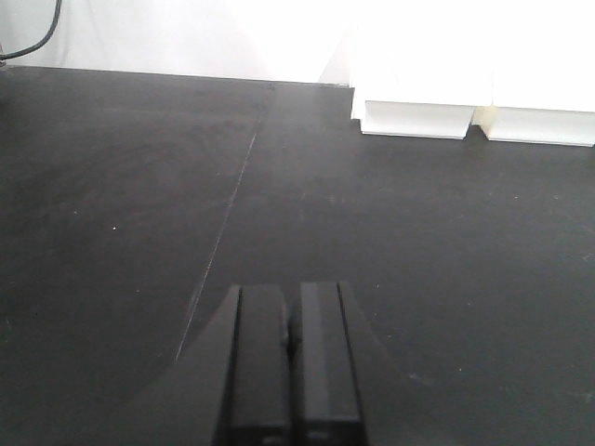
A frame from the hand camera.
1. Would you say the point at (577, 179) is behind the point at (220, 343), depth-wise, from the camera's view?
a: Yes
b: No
a
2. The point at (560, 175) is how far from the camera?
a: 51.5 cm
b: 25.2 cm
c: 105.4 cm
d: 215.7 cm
a
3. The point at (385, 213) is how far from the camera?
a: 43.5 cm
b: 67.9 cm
a
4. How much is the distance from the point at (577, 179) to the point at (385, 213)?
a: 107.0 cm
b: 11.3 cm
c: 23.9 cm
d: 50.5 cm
c
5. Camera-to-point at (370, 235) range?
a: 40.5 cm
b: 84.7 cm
a
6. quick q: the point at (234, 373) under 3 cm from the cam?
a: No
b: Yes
a
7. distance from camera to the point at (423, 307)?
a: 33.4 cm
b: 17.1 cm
a
